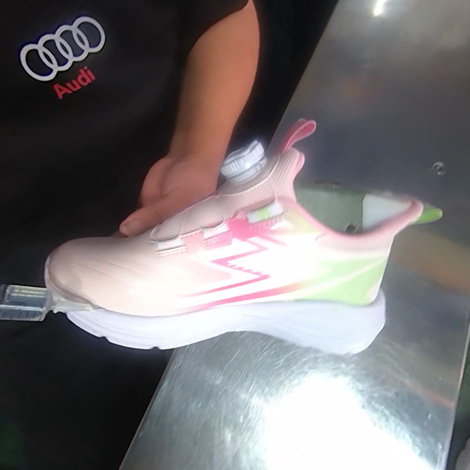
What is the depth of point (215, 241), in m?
0.150
